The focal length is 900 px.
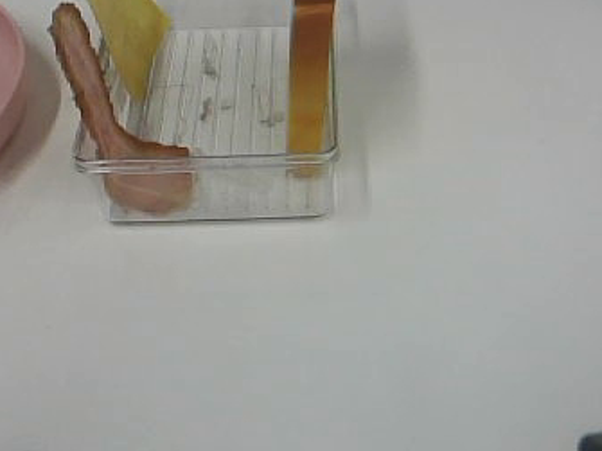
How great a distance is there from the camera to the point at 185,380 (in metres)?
0.412

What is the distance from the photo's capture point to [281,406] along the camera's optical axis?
0.399m

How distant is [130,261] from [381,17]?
247 mm

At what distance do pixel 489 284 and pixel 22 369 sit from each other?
228 mm

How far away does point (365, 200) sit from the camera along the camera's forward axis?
1.589 feet

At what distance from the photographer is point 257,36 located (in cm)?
58.7

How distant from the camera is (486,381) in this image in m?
0.403

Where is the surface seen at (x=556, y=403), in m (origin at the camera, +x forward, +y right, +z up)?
(0.393, 0.112, -0.078)

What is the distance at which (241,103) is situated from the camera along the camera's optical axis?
1.782 ft

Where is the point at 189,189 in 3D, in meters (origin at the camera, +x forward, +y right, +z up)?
(0.462, -0.057, 0.018)

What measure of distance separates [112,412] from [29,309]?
78 mm

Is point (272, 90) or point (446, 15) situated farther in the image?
point (446, 15)

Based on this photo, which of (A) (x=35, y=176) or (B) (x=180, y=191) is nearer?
(B) (x=180, y=191)

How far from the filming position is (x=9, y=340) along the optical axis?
1.418 ft

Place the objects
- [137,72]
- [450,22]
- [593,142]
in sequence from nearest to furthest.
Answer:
[593,142] → [137,72] → [450,22]

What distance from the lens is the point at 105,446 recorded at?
0.390 meters

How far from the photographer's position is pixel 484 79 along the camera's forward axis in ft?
1.795

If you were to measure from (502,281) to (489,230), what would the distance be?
0.034 meters

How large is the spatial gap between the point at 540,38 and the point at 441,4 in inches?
2.77

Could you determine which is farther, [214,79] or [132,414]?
[214,79]

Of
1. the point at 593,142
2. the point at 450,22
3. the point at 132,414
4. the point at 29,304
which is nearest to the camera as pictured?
the point at 132,414

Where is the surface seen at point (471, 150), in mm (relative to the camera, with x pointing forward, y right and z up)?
(507, 96, 42)

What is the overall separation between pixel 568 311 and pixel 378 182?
0.413 ft
